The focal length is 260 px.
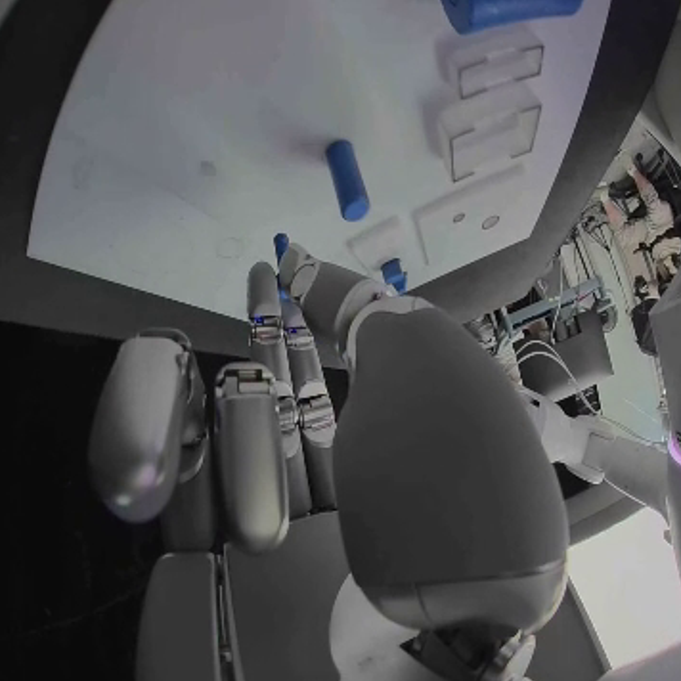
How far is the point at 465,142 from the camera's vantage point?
13.6 centimetres

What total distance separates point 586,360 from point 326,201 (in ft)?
5.093

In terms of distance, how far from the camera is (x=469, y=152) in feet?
0.470

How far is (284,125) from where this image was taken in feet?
0.406

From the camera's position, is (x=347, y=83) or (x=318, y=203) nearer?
(x=347, y=83)

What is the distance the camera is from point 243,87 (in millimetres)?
98

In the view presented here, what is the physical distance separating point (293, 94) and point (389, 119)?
0.059m

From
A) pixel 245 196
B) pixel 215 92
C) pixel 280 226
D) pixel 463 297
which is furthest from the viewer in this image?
pixel 463 297

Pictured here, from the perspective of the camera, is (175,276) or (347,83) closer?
(347,83)

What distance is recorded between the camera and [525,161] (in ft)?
0.586

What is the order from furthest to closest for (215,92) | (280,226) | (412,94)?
(280,226) → (412,94) → (215,92)

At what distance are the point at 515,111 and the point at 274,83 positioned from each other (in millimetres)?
143

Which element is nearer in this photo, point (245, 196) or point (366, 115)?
point (366, 115)

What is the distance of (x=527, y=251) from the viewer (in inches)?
14.21

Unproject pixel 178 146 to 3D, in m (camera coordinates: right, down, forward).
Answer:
(-0.087, -0.084, 0.110)

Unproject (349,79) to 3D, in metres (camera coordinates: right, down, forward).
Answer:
(0.003, -0.108, 0.109)

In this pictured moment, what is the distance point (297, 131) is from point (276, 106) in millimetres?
19

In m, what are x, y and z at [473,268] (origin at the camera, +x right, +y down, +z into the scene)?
(0.211, -0.094, 0.376)

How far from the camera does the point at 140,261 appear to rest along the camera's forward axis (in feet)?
0.551

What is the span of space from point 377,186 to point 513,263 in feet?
1.150

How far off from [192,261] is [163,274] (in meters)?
0.029

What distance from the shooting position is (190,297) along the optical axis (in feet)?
0.778

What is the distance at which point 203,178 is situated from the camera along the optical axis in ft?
0.439
